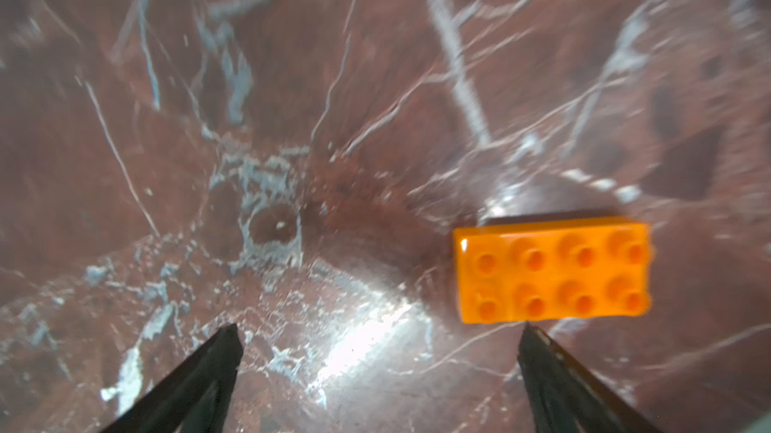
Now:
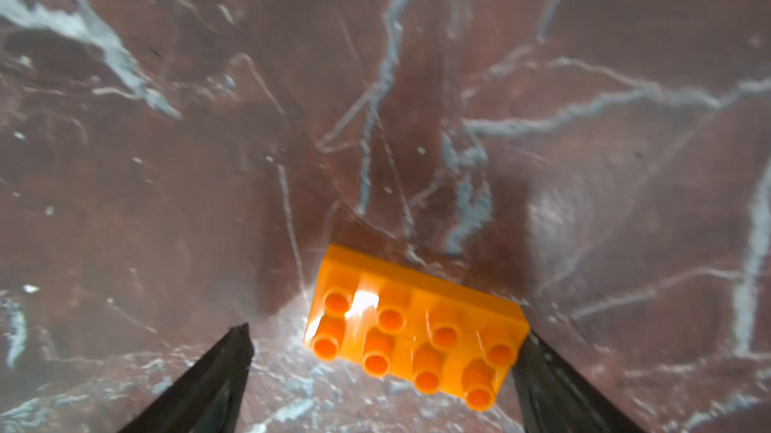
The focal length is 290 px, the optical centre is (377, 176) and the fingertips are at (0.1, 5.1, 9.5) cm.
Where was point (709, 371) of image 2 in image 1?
[472, 168]
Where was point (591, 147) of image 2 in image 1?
[302, 2]
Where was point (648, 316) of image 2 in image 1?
[401, 132]
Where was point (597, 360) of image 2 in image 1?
[383, 186]
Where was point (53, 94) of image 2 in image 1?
out of view
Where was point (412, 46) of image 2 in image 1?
out of view
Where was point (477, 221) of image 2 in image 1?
[245, 86]
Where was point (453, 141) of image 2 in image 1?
[206, 24]
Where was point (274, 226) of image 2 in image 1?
[96, 140]
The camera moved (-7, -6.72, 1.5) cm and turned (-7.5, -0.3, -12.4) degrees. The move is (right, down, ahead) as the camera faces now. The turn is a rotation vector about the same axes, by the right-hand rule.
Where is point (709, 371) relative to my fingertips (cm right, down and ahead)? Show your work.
Match in image 1: (472, 168)
Lens distortion: small
Without the rotation = (472, 168) rotated by (7.5, 0.3, 12.4) degrees = (478, 151)
Parallax in x = 478 - 709 = -231 px
Pixels from centre = 478 - 377 = 101 px
Depth = (focal length * move right - pixels from centre * move ahead) / parallax = (290 * (-7) - 101 * 1.5) / (-231) = (-2030 - 151.5) / (-231) = -2181.5 / (-231) = 9.4 cm
Right of the camera ~ 10.9 cm
Down from the camera ~ 6.0 cm
Offset = (right, down, depth) - fingertips = (10.9, 6.0, 9.4) - (0.1, 5.1, 9.5) = (10.8, 0.9, -0.1) cm
Would the fingertips close on that exact spot? no
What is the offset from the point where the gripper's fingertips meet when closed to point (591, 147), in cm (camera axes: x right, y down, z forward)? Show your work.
Match in image 1: (302, 2)
Lens distortion: small
Without the rotation = (302, 2) rotated by (7.5, 0.3, 12.4) degrees = (344, -68)
Parallax in x = 344 - 591 = -247 px
Pixels from centre = 344 - 377 = -33 px
Depth = (focal length * move right - pixels from centre * move ahead) / parallax = (290 * (-7) - (-33) * 1.5) / (-247) = (-2030 - (-49.5)) / (-247) = -1980.5 / (-247) = 8.0 cm
Right of the camera = (x - centre x) * depth / focal length = (591 - 377) * 8.0 / 290 = 5.9 cm
Down from the camera = (y - centre y) * depth / focal length = (147 - 176) * 8.0 / 290 = -0.8 cm
Offset = (right, down, depth) - fingertips = (5.9, -0.8, 8.0) - (0.1, 5.1, 9.5) = (5.8, -5.9, -1.5) cm
Would the fingertips close on that exact spot? no
